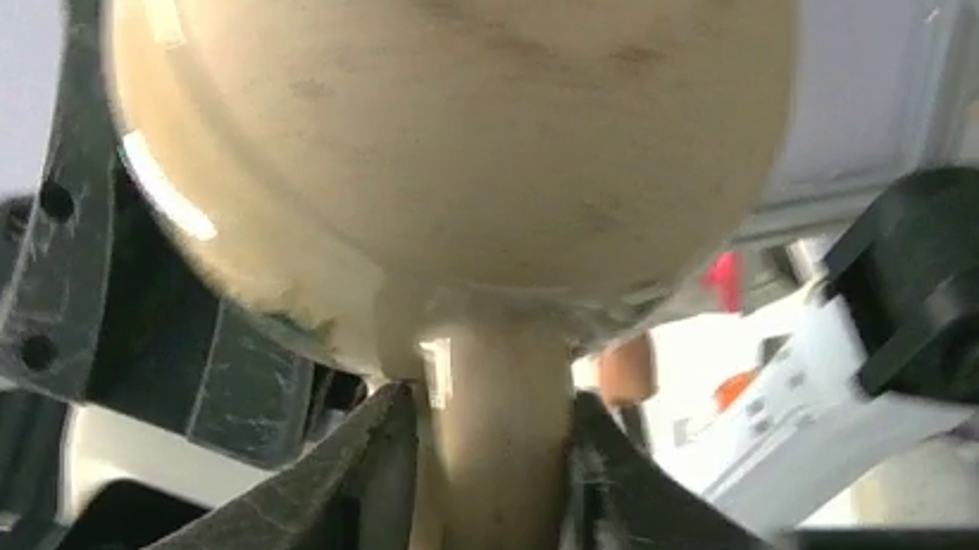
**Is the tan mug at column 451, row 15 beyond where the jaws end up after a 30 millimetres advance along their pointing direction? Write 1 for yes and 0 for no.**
0

